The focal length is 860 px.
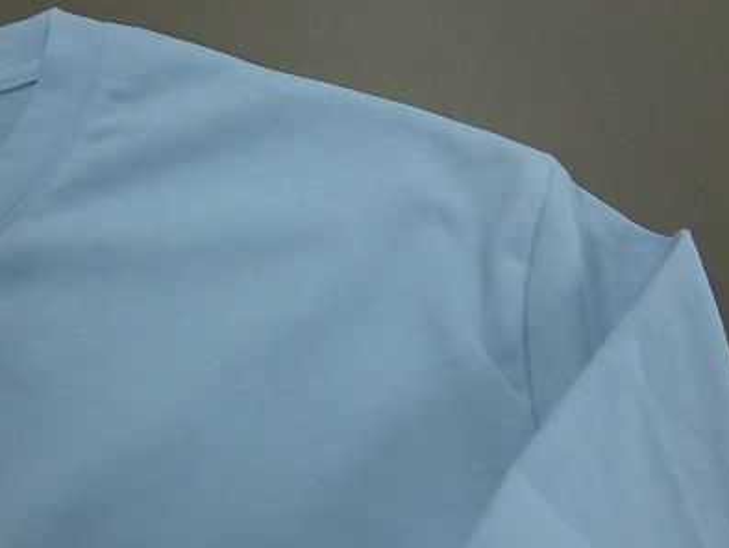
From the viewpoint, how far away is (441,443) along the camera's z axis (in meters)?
0.228

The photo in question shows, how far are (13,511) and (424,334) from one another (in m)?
0.113

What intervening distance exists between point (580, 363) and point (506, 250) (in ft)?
0.129

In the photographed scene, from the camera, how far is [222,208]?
0.822 ft

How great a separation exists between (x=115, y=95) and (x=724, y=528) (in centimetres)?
20.7

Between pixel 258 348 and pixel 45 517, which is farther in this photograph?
pixel 258 348

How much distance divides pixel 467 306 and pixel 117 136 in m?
0.116

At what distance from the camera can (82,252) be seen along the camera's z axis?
0.238 metres

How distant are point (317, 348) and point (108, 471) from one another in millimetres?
62

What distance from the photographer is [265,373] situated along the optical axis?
0.754 ft

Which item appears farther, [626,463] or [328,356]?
[328,356]

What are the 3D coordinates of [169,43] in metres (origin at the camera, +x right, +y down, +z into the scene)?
(-0.063, -0.075, 0.273)

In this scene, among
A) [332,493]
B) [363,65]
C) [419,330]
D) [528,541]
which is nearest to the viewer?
[528,541]

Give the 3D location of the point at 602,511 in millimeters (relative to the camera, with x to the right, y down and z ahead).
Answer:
(55, 55, 204)

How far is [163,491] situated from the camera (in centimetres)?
21.2

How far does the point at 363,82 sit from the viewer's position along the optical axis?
281mm

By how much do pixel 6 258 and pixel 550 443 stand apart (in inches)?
5.95

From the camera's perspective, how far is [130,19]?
0.279 m

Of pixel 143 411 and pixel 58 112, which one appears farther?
pixel 58 112

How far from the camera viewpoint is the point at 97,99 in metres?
0.260

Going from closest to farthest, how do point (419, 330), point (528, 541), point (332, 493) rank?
point (528, 541) → point (332, 493) → point (419, 330)

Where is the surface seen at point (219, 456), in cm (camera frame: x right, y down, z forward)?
(-3.6, 4.6, 21.8)

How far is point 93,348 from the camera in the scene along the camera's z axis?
0.741 feet
